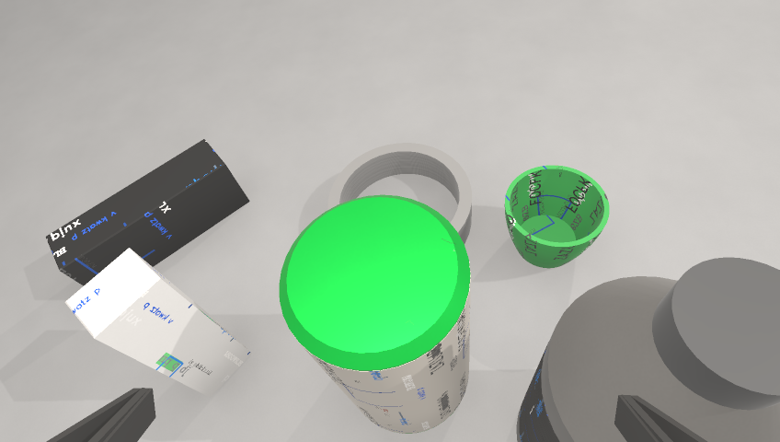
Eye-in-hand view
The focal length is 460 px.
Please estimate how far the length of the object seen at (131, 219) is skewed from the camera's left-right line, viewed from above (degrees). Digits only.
39
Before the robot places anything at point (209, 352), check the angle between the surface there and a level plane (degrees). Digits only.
90
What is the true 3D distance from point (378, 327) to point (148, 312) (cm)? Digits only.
11.1
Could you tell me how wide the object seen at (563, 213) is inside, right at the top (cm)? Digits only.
4.9
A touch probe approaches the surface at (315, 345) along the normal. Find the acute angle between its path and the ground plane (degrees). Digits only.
45
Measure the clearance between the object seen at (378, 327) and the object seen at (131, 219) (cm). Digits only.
13.5
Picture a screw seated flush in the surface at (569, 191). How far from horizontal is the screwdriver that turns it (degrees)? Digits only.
10
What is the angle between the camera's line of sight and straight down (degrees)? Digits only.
34
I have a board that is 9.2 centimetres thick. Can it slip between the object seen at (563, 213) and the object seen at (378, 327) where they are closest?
no
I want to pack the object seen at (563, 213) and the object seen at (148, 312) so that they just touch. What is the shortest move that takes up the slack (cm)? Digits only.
16.2
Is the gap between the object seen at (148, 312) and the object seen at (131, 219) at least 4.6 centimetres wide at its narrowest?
yes
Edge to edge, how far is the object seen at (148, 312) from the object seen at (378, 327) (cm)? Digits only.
6.0
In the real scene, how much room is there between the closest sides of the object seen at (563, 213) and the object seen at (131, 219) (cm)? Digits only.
17.9
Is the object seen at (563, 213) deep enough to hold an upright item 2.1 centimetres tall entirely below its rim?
yes
